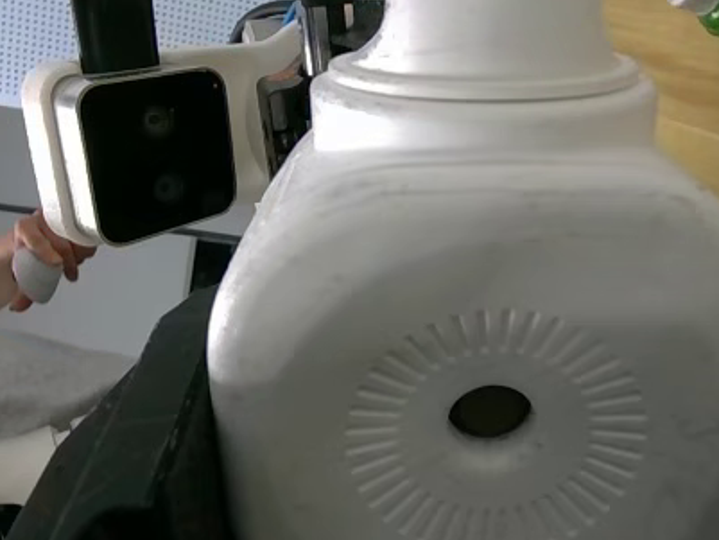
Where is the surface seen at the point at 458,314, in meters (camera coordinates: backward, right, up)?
(-0.064, 0.009, -0.004)

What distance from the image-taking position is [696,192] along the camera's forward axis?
0.205 feet

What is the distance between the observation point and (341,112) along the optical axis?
0.069 metres

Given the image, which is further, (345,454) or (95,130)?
(95,130)

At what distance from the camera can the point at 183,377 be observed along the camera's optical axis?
0.237 ft

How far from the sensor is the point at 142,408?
0.226ft

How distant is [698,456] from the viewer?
0.068m

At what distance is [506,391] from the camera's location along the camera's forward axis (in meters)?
0.070

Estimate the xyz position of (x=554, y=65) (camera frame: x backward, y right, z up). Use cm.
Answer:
(-6.4, 1.8, 1.9)

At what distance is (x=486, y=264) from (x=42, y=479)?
44 mm

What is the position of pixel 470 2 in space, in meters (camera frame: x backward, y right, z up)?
(-0.061, 0.010, 0.024)

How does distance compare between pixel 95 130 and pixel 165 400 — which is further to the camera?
pixel 95 130

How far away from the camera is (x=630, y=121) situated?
6.5 centimetres

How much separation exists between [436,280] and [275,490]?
0.027 m

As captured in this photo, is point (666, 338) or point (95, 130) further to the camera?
point (95, 130)

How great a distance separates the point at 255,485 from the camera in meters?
0.072

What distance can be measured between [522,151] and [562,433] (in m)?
0.028

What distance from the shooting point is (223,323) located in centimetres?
6.7

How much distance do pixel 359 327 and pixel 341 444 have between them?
0.043ft
